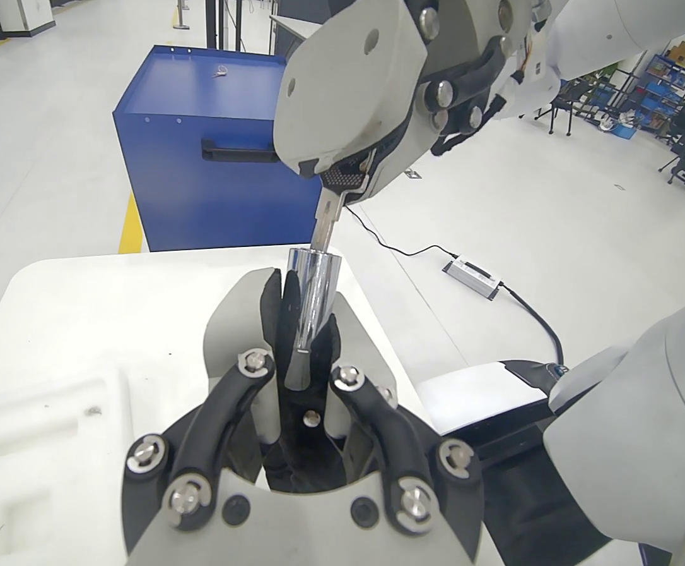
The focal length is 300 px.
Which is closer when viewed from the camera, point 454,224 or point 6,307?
point 6,307

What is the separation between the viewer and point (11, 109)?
77.61 inches

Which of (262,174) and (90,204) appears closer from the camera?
(262,174)

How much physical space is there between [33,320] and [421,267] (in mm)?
1658

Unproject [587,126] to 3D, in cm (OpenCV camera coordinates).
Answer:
(408.6, -260.2, 538.1)

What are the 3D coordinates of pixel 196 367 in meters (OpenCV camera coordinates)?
(-0.203, 0.118, 0.394)

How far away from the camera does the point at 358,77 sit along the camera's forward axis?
85 millimetres

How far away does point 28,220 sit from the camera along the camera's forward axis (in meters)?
1.264

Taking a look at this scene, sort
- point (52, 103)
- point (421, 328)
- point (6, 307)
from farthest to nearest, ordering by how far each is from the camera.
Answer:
point (52, 103), point (421, 328), point (6, 307)

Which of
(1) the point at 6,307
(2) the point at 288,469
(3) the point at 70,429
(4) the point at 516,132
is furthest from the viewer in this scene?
(4) the point at 516,132

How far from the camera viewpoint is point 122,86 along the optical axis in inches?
102.12

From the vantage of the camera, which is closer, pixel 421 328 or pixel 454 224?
pixel 421 328

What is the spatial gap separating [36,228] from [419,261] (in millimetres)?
1998

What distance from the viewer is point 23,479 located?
0.228 meters

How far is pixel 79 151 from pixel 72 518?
2.389 metres

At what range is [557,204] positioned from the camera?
2844 mm

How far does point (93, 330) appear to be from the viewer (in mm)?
390

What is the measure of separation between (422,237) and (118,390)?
1896mm

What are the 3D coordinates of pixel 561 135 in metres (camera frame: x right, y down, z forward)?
(3.075, -2.067, 4.551)

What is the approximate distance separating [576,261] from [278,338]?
266.5 cm

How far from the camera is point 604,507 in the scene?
0.346m

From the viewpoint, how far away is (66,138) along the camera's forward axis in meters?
1.832

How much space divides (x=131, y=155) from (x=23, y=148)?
7.222 ft
